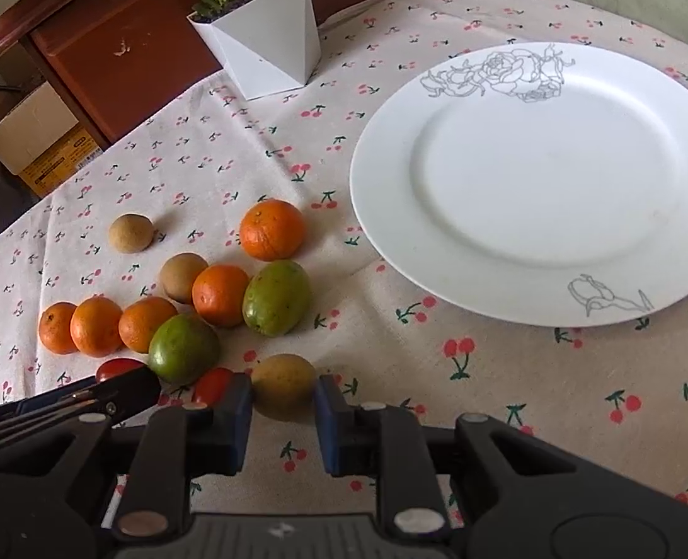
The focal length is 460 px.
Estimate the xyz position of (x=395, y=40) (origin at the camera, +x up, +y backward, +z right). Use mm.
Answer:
(196, -353, 48)

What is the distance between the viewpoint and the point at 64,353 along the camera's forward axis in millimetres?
235

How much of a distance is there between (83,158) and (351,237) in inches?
18.02

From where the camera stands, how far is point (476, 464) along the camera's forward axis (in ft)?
0.253

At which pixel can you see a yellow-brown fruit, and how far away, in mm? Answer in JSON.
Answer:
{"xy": [282, 384], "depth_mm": 143}

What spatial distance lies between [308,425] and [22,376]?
0.641 feet

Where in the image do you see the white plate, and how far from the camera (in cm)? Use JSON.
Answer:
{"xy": [545, 178], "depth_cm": 20.7}

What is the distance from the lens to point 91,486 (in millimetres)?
67

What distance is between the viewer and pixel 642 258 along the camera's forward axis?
0.523ft

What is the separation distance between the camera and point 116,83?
0.360m

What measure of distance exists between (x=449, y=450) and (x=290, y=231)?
153mm

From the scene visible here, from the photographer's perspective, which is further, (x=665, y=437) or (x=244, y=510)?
(x=244, y=510)

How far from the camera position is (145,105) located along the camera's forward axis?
0.387m

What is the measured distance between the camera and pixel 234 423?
9.7 centimetres

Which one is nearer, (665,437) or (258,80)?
(665,437)

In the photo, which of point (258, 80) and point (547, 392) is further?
point (258, 80)

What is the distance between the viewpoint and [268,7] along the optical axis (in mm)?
295

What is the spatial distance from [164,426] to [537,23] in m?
0.364

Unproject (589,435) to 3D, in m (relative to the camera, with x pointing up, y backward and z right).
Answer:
(-0.053, -0.141, 0.087)
